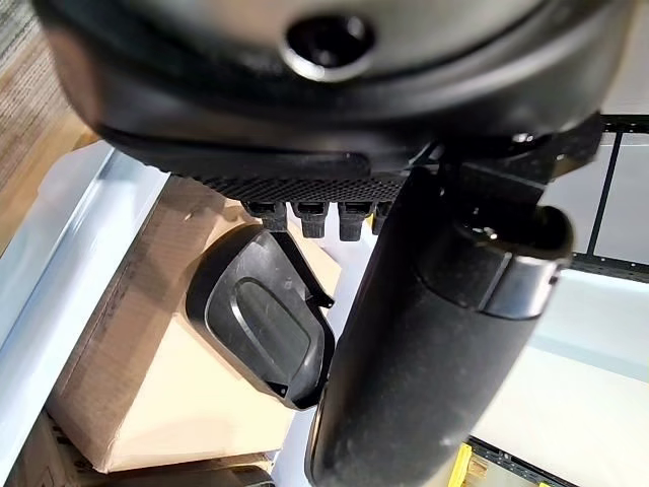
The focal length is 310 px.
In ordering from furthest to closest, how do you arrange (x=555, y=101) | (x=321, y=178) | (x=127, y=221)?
(x=127, y=221), (x=321, y=178), (x=555, y=101)

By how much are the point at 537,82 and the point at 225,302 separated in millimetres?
306

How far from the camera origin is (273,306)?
35.9 centimetres

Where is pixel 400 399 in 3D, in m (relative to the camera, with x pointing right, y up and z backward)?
(0.014, -0.033, -0.072)

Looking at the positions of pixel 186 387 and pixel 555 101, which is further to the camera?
pixel 186 387

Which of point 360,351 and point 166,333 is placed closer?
point 360,351

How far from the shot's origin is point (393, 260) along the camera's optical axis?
0.213 feet

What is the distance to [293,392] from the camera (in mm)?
420

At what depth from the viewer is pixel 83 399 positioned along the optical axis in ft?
0.985

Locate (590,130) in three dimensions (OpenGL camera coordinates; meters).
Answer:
(0.040, 0.021, -0.049)

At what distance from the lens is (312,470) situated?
9.3cm

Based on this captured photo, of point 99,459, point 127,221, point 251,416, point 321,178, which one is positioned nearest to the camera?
point 321,178

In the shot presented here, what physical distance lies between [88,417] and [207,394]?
0.341ft

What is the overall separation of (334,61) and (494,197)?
0.037 metres

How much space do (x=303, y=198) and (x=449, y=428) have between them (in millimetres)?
78

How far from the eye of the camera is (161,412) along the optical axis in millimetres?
293

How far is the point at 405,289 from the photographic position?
63mm

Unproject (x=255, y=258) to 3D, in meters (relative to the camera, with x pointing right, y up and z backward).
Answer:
(-0.089, 0.000, -0.324)

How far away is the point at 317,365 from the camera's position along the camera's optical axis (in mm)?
459

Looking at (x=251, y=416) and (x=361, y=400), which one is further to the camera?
(x=251, y=416)

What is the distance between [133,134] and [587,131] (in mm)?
77

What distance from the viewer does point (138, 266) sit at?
341 millimetres

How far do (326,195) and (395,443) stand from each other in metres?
0.074
